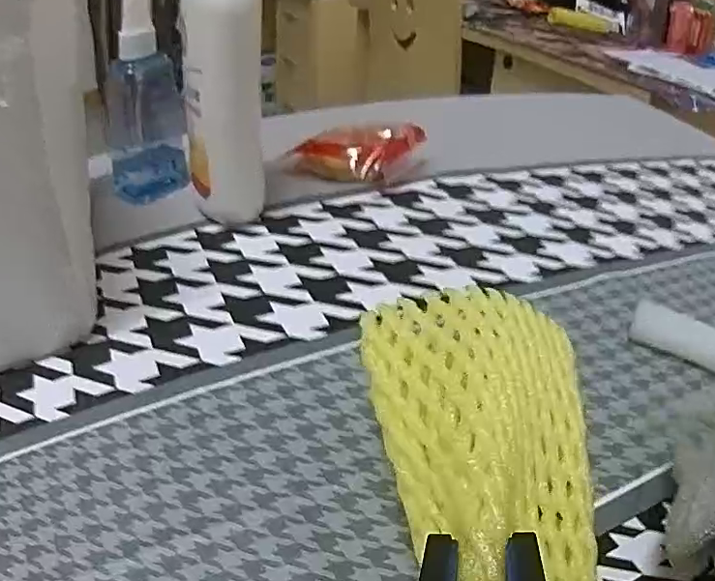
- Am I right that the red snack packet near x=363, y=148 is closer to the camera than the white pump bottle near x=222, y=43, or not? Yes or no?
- No
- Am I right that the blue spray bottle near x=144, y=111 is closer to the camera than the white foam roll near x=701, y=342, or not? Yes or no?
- No
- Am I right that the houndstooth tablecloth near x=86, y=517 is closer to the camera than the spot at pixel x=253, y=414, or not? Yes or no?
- Yes
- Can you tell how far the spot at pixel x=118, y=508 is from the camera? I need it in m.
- 0.169 meters
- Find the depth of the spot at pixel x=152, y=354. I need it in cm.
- 23.1 centimeters
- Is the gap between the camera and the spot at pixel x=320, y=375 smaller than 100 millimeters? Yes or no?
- No
